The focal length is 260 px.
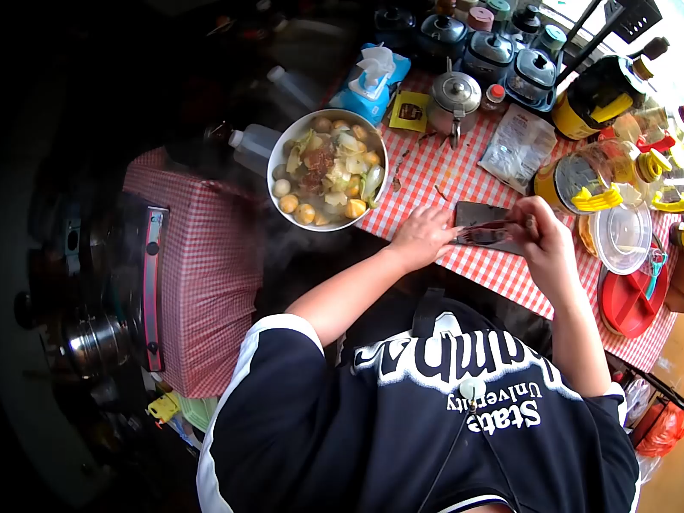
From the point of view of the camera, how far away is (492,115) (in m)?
0.41

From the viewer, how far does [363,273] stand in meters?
0.39

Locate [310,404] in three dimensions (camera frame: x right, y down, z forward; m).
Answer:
(-0.030, 0.123, 0.195)

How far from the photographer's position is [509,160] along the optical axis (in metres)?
0.40

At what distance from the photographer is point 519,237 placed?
0.23 meters

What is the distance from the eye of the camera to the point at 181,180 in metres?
0.77

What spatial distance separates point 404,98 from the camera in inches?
17.83

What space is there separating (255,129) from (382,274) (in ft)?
1.69

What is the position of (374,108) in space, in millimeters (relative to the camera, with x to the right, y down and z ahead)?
(50, -267, 416)

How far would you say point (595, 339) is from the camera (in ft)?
0.62

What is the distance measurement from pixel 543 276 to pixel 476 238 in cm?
10.8

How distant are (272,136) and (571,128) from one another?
687mm

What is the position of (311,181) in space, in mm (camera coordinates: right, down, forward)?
(-55, -129, 443)

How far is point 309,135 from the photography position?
1.472 ft

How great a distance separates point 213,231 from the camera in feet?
2.91

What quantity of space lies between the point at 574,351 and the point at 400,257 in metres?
0.29
